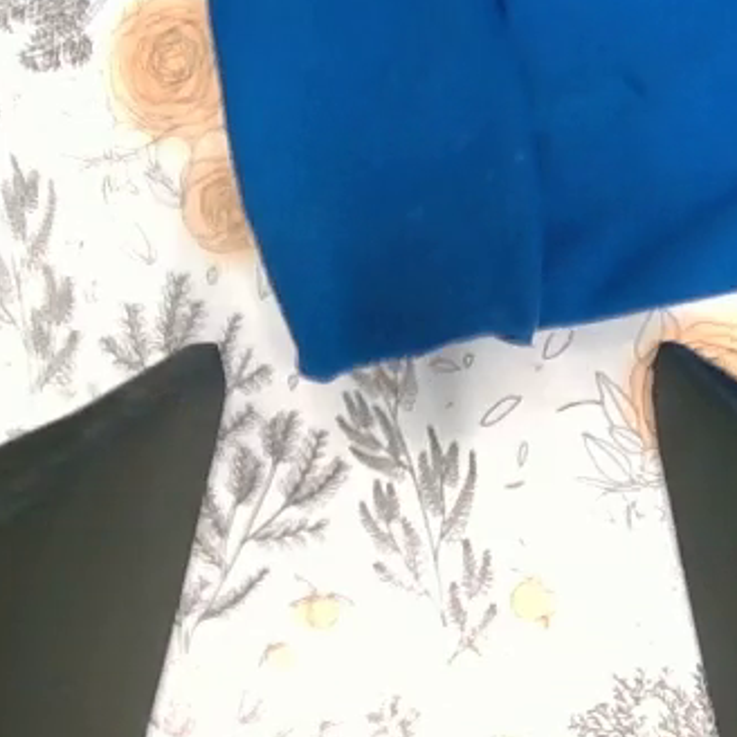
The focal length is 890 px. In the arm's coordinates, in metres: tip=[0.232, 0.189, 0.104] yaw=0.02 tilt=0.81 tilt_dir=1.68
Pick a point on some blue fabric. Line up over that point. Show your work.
Blue fabric: pixel (650, 3)
Going straight down, the gripper lands at: (468, 307)
Offset right in the image ≈ 0.046 m
Offset up in the image ≈ 0.077 m
Image right, in the arm's axes = (cos(yaw), sin(yaw)) = (cos(0.02), sin(0.02)) = (1.000, 0.020)
Image up, in the arm's axes = (-sin(yaw), cos(yaw)) = (-0.020, 1.000)
Move = offset right * image right + offset up * image up = 0.046 * (1.000, 0.020) + 0.077 * (-0.020, 1.000) = (0.044, 0.078) m
New position = tip + move = (0.232, 0.189) + (0.044, 0.078) = (0.276, 0.267) m
Distance to move = sqrt(0.044^2 + 0.078^2) = 0.090 m
Lined up already (within 0.02 m)? 0.090 >= 0.02, so no
